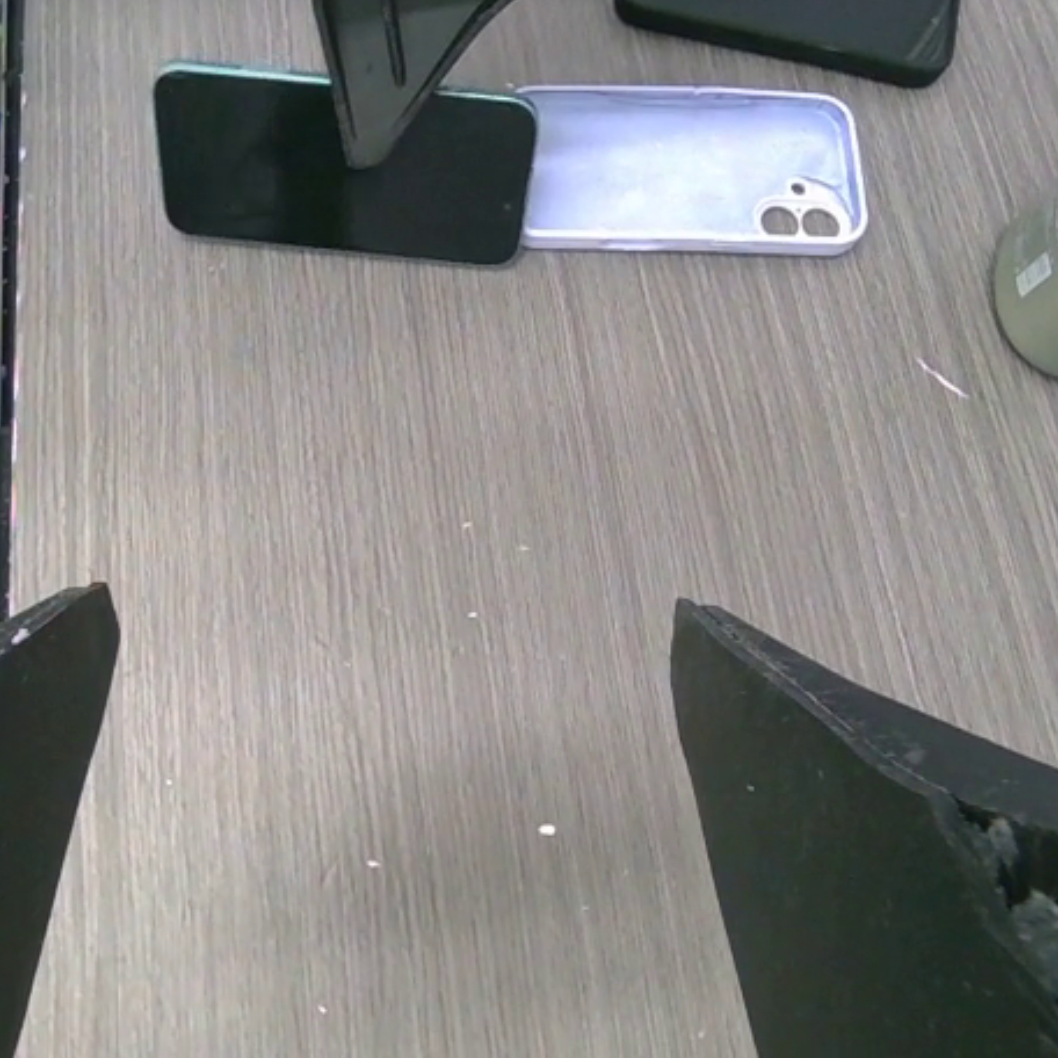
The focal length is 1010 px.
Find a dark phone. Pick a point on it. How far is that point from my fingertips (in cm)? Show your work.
Where the fingertips would meet: at (386, 617), depth ≈ 14.9 cm
Dark phone: at (848, 8), depth ≈ 44.4 cm
Ahead = object depth − fingertip depth = 44.4 − 14.9 = 29.5 cm
Right of the fingertips ≈ 20.0 cm
Down from the fingertips ≈ -23.8 cm
Distance = √(ahead² + right² + down²) = √(29.5² + 20.0² + (-23.8)²) = 42.9 cm
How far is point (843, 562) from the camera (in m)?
0.382
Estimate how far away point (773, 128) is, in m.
0.435
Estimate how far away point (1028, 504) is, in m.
0.388
